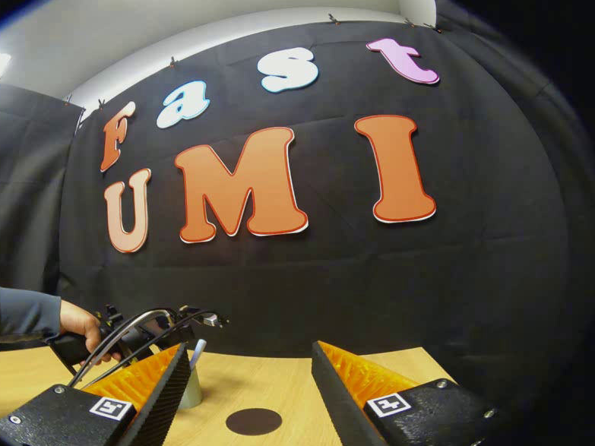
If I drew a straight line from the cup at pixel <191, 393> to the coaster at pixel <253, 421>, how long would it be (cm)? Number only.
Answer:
12.3
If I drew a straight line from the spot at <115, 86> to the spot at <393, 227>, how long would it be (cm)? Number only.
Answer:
144.4
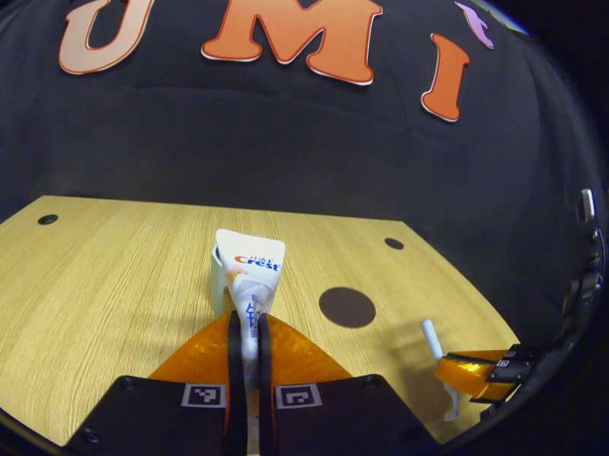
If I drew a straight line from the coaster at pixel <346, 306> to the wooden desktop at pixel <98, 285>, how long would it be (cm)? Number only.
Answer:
38.2
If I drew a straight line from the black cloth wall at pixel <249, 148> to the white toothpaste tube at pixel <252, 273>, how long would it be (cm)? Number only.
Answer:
42.5
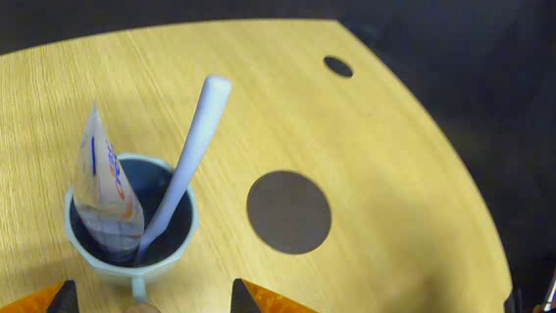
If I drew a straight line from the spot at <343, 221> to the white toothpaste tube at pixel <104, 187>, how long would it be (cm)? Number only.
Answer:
31.3
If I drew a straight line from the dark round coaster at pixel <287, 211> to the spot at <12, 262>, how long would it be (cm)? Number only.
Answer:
29.7
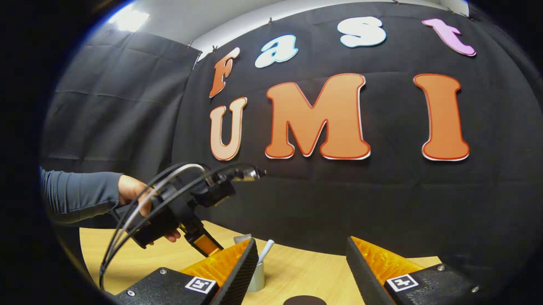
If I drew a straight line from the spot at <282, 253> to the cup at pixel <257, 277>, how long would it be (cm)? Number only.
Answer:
21.6
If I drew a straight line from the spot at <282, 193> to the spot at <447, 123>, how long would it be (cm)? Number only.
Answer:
54.8
